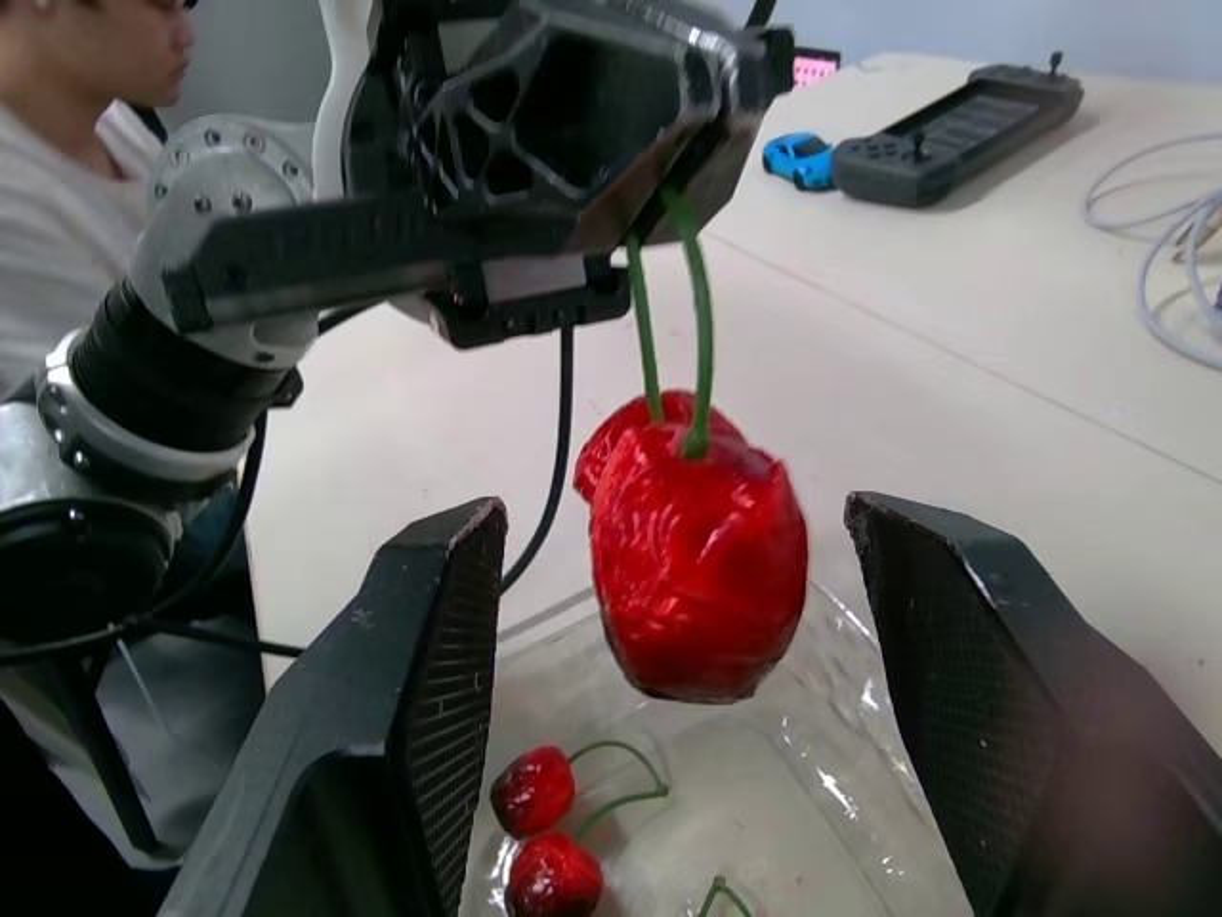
(1) how wide the red cherry at [531, 793] is, in cm? Tell me briefly.
Solution: The breadth of the red cherry at [531, 793] is about 3.0 cm.
